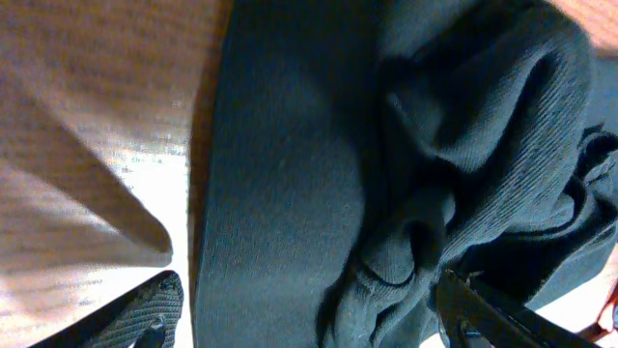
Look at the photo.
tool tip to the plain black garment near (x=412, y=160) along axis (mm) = 24
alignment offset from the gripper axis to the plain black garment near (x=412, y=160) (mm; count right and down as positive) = (+34, -31)
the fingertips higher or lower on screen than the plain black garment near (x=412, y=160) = lower
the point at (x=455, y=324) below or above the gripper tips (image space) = below
